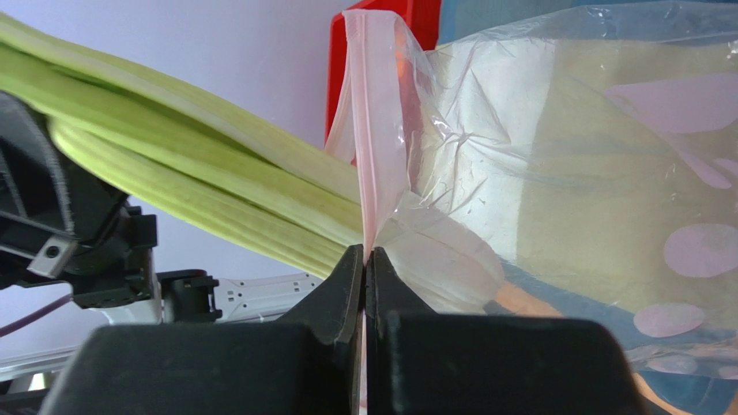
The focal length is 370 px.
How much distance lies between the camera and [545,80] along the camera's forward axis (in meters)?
0.307

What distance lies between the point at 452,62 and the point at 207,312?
46.4cm

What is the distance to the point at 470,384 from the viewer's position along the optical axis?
3.0 cm

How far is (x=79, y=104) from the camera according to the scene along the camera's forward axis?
12.6 cm

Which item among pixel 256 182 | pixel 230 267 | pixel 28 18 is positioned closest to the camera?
pixel 256 182

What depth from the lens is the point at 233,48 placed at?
2.505ft

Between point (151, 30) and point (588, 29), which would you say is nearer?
point (588, 29)

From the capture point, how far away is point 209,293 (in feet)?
1.779

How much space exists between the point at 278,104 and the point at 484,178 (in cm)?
61.6

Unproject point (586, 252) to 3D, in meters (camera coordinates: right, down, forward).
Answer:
(0.185, 0.038, 0.307)

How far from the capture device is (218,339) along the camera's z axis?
0.109 feet

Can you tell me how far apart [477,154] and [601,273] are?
14.3cm

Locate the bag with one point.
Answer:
(589, 164)

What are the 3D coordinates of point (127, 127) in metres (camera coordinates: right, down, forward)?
(-0.088, -0.029, 0.136)

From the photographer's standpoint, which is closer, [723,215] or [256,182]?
[256,182]

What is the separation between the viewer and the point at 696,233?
26.5cm

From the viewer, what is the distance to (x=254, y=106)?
0.819m

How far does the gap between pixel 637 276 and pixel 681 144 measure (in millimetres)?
104
